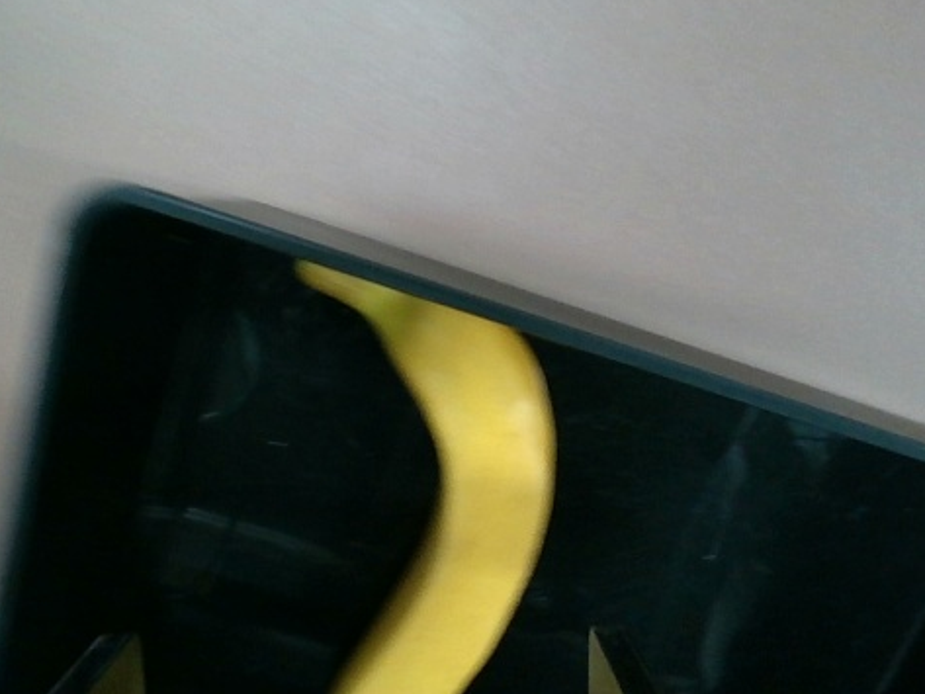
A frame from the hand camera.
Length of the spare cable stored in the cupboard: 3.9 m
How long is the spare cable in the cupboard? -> 3.9 m
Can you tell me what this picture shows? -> A yellow banana lies in a dark, round-cornered container on a pale surface, with the tips of a gripper at the bottom edge.
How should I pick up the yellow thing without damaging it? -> Grip it gently around the middle, since squeezing too hard could bruise it.
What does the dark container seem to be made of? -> Probably plastic
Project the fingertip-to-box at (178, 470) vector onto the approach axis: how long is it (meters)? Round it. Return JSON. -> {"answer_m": 0.11}
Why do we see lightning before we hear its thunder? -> Light travels through air much faster than sound does.
